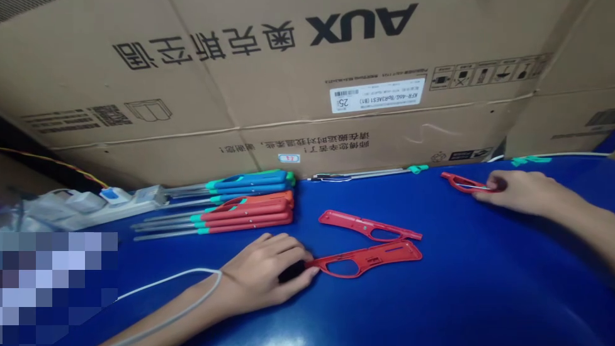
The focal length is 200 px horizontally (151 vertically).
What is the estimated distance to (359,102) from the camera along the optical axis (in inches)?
12.82

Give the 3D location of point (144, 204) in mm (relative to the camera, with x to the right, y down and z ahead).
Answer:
(-325, 85, 428)

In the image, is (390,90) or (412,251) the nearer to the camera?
(412,251)

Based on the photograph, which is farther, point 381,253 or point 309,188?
point 309,188

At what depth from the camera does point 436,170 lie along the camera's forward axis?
1.367ft

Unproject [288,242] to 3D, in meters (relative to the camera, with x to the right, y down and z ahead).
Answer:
(-0.023, 0.115, 0.251)

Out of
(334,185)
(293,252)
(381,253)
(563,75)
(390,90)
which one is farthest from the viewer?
(563,75)

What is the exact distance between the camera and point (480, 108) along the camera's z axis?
0.329 metres

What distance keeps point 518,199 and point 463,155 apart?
201 mm

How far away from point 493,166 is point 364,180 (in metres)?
0.276

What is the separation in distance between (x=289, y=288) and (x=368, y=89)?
37.1cm

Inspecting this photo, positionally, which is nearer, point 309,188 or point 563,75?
point 309,188

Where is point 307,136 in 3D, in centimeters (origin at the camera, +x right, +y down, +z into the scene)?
(0.1, -9.0, 37.9)

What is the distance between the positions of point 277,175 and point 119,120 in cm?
28.6

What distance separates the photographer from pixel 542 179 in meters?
0.246

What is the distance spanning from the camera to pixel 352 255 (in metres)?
0.265

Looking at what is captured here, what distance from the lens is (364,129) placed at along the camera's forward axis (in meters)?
0.366

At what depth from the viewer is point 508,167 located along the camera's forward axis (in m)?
0.394

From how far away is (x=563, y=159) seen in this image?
15.55 inches

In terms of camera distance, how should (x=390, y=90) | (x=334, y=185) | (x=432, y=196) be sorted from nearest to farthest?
1. (x=390, y=90)
2. (x=432, y=196)
3. (x=334, y=185)

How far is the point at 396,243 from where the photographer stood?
0.887 feet

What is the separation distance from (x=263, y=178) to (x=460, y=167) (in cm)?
41.4

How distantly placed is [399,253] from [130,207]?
503 millimetres
